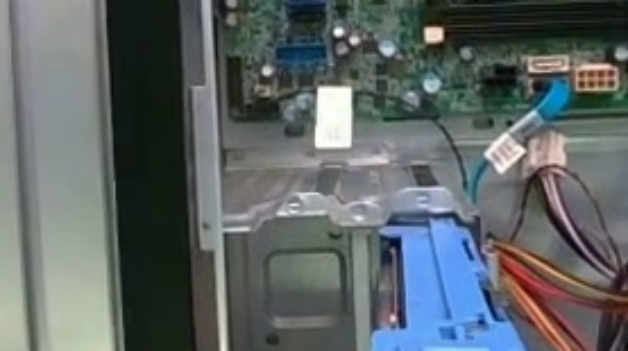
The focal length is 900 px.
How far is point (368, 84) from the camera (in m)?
0.390
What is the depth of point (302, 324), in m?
0.409
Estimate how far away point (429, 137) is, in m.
0.398
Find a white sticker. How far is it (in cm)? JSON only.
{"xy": [332, 100], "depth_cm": 33.5}
